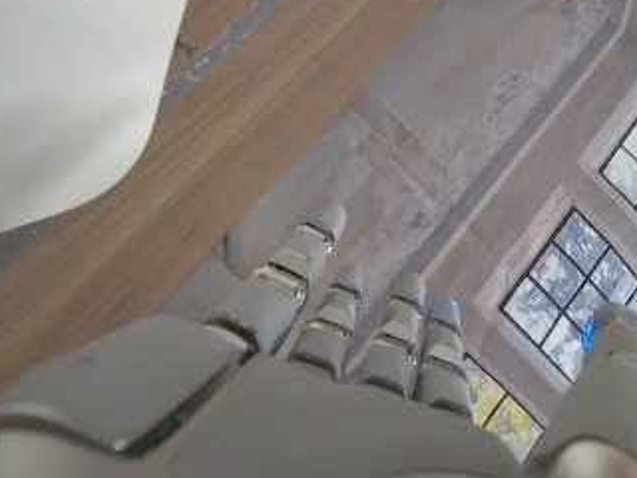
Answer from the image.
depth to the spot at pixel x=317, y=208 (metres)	0.55
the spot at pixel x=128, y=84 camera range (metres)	0.22
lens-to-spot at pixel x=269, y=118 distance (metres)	0.42
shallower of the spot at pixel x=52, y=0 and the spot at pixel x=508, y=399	spot at pixel x=52, y=0
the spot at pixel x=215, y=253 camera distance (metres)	0.53
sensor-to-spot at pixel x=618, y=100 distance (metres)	0.58
